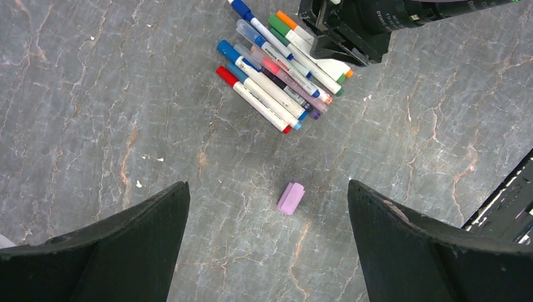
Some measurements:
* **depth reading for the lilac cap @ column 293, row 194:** 35.0 centimeters
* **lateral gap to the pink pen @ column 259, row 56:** 1.0 centimeters left
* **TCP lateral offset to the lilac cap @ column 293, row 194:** 3.1 centimeters right
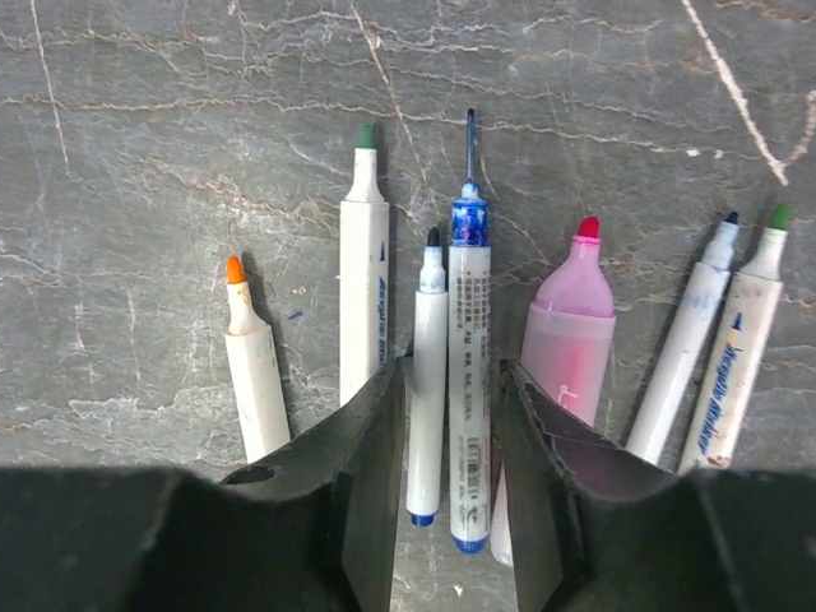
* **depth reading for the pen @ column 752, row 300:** 14.9 centimeters
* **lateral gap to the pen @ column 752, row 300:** 8.1 centimeters right
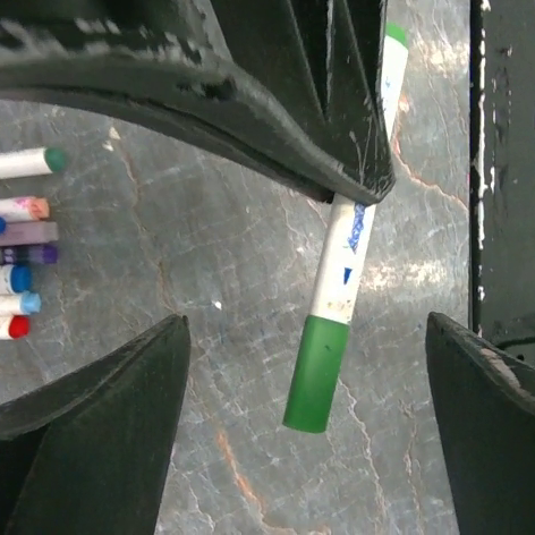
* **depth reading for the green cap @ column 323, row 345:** 13.1 centimeters
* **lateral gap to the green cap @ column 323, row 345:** 0.5 centimeters right
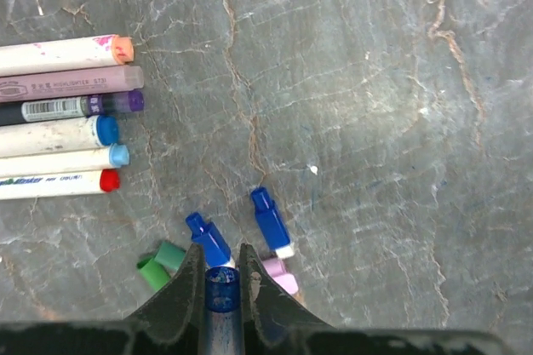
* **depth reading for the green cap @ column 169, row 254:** 21.4 centimeters
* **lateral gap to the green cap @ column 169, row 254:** 3.3 centimeters left
